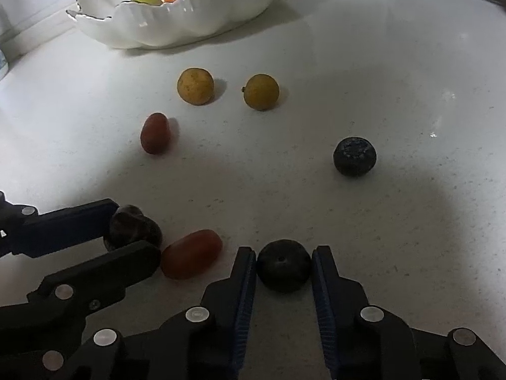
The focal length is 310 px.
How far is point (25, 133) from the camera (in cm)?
22.7
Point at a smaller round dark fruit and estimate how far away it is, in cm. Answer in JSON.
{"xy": [282, 262], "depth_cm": 11.5}
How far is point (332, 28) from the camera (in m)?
0.264
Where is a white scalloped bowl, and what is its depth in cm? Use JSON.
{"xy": [137, 23], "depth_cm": 21.5}
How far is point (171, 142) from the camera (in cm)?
18.7
